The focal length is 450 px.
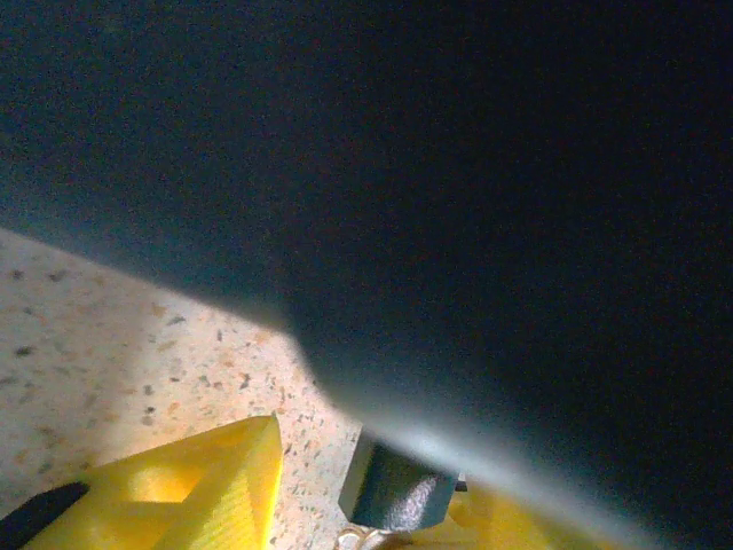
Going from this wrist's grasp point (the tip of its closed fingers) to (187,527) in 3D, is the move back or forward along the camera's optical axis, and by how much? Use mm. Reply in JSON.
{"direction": "back", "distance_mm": 40}

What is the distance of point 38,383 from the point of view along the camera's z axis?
0.064 m

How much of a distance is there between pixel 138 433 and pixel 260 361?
3.1 centimetres

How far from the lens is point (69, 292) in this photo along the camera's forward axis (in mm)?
65

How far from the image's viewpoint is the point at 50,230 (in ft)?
0.201

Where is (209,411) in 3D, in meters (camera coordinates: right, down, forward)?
(-0.034, 0.029, 0.095)

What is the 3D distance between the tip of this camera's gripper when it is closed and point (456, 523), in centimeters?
4.1

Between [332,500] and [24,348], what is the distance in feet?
0.397

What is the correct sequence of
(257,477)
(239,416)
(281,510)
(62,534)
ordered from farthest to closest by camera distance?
(281,510) → (239,416) → (257,477) → (62,534)

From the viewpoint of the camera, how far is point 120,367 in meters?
0.075

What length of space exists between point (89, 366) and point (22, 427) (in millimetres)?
12

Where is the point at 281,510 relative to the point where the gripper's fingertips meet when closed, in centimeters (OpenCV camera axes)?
(-2.6, 3.4, 3.5)

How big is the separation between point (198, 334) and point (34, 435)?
0.030 m

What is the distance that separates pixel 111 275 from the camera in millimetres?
70

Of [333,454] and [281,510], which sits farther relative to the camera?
[333,454]

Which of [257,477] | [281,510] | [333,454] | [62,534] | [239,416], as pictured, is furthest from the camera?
[333,454]

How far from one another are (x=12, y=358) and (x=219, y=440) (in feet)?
0.109

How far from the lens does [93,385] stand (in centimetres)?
7.2

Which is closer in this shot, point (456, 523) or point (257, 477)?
point (257, 477)

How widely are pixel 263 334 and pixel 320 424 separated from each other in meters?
0.045

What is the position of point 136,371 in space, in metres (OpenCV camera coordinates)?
(-0.040, 0.017, 0.078)

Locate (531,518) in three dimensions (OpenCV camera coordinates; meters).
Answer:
(0.022, 0.032, 0.058)

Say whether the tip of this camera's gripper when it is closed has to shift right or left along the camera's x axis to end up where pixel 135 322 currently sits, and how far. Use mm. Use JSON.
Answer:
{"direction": "left", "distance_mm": 41}

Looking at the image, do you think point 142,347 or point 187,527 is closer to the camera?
point 187,527

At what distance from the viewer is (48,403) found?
6.6cm

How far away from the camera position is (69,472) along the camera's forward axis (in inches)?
2.80

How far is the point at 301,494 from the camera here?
5.33 inches
